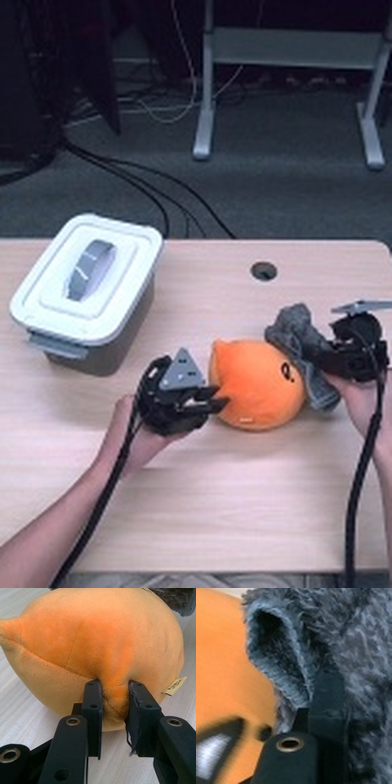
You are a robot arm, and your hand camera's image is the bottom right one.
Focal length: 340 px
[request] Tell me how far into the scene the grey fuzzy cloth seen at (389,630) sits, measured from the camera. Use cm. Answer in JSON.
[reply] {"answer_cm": 7.7}
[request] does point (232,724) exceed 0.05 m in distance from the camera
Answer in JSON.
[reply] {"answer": true}
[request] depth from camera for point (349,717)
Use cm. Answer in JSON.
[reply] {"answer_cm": 7.4}
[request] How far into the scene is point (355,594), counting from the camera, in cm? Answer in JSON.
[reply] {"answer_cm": 8.2}
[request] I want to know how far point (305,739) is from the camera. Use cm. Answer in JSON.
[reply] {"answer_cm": 7.2}
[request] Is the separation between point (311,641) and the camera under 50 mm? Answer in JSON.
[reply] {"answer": false}
